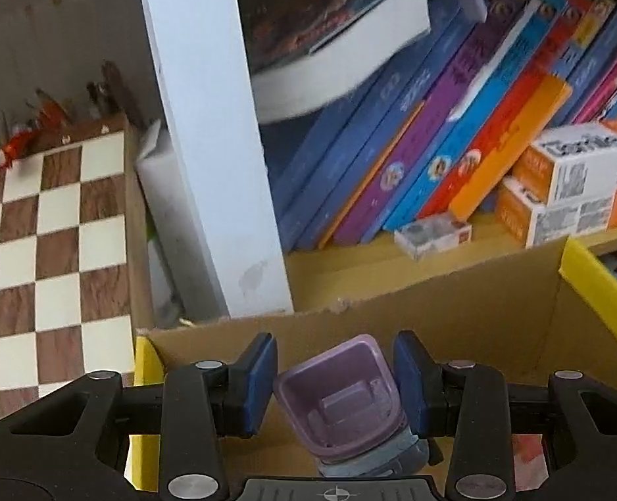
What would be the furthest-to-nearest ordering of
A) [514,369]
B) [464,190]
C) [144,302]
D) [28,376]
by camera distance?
[464,190]
[514,369]
[144,302]
[28,376]

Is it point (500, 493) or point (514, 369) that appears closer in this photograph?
point (500, 493)

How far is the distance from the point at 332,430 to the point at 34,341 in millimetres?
192

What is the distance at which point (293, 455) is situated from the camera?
11.52 inches

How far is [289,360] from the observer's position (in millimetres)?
250

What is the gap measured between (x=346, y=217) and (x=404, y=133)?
79 mm

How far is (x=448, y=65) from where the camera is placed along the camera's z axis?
1.074 ft

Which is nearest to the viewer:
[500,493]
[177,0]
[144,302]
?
[500,493]

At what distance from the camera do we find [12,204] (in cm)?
28.2

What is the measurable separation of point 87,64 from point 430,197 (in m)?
0.37

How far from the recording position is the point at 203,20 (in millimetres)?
197

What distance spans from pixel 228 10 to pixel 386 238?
0.24m

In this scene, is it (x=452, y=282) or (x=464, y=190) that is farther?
(x=464, y=190)

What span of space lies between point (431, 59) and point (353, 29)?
0.09 metres

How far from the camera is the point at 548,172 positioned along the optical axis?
0.33 metres

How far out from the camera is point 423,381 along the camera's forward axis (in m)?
0.10

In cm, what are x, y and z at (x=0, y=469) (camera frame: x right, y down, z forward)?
(-4.7, 3.4, 5.9)

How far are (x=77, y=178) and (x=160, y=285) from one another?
0.346ft

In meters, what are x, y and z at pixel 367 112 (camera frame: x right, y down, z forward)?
(0.041, -0.098, 0.338)

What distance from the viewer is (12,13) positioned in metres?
0.41

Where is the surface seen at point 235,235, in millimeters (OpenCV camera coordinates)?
(-40, -8, 266)

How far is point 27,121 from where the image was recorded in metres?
0.41

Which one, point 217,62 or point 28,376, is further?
point 28,376
